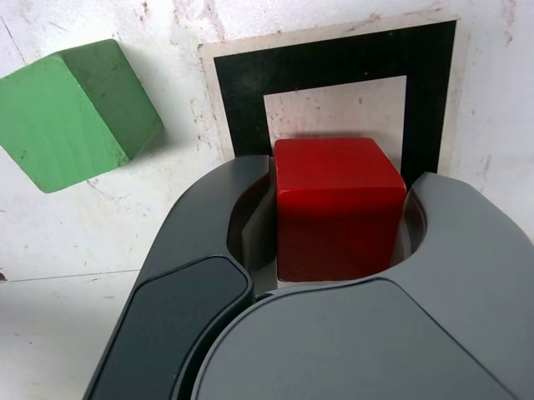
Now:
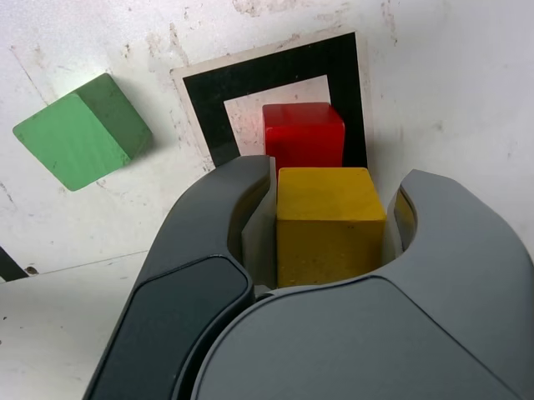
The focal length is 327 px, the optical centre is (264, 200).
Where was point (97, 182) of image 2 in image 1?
[87, 181]
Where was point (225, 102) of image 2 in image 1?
[265, 97]
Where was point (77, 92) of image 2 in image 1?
[61, 55]
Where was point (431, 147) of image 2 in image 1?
[522, 185]
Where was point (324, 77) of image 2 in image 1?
[403, 78]
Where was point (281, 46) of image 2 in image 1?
[353, 29]
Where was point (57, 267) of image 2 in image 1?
[31, 275]
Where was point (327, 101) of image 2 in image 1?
[399, 112]
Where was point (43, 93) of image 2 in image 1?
[27, 57]
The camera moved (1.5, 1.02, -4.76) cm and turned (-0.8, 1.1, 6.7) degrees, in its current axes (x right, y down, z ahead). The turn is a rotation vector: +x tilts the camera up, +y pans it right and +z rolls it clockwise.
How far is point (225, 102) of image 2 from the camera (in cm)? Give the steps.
In image 1: (265, 97)
Lens distortion: small
Without the rotation = (265, 97) rotated by (0.8, -1.1, -6.7) degrees = (246, 93)
Parallax in x = 246 - 225 = 21 px
Pixels from centre = 246 - 264 = -18 px
Depth = (focal length * move right - pixels from centre * move ahead) / parallax = (327 * 1.5 - (-18) * (-4.76)) / 21 = (490.5 - 85.68) / 21 = 404.82 / 21 = 19.3 cm
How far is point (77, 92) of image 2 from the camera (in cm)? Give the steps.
In image 1: (61, 55)
Lens distortion: small
Without the rotation = (61, 55) rotated by (0.8, -1.1, -6.7) degrees = (35, 73)
Parallax in x = 35 - 77 = -42 px
Pixels from centre = 35 - 264 = -229 px
Depth = (focal length * move right - pixels from centre * move ahead) / parallax = (327 * 1.5 - (-229) * (-4.76)) / (-42) = (490.5 - 1090.04) / (-42) = -599.54 / (-42) = 14.3 cm
